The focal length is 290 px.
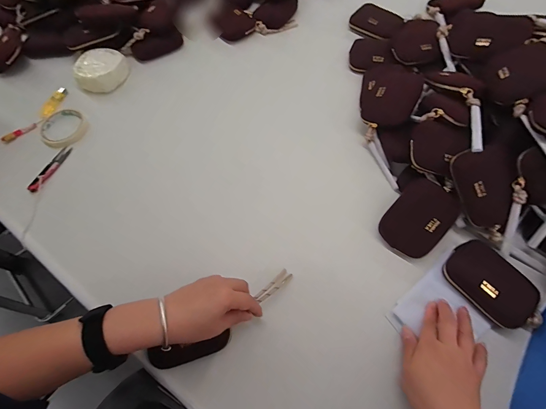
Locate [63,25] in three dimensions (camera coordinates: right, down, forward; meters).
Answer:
(-0.495, -0.423, 0.685)

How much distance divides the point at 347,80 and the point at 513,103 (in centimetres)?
29.3

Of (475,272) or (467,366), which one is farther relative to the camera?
(475,272)

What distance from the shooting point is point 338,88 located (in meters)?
0.62

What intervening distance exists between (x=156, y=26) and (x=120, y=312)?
0.65 meters

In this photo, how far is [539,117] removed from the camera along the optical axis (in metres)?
0.41

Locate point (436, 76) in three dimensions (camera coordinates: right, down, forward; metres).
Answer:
(0.292, -0.229, 0.519)

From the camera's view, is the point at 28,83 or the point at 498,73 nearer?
the point at 498,73

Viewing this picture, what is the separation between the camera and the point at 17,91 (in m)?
0.69

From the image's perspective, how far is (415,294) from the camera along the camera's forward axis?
429 millimetres

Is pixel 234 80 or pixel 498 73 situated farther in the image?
pixel 234 80

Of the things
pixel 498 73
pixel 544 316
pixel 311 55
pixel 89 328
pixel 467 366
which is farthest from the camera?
pixel 311 55

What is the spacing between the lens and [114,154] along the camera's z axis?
59.9 centimetres

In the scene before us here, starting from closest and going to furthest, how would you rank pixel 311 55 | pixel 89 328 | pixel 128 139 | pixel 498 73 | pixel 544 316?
pixel 89 328
pixel 544 316
pixel 498 73
pixel 128 139
pixel 311 55

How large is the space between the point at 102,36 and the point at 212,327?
2.279 feet

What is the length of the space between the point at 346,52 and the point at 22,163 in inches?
27.35

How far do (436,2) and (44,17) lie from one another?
3.030 feet

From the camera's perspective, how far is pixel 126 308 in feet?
1.08

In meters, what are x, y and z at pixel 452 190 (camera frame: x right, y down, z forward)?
(0.281, -0.022, 0.455)

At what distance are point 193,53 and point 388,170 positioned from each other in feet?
1.71

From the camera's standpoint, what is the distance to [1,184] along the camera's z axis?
53.2 centimetres

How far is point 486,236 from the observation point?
1.486 ft

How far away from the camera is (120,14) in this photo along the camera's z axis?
0.67 m
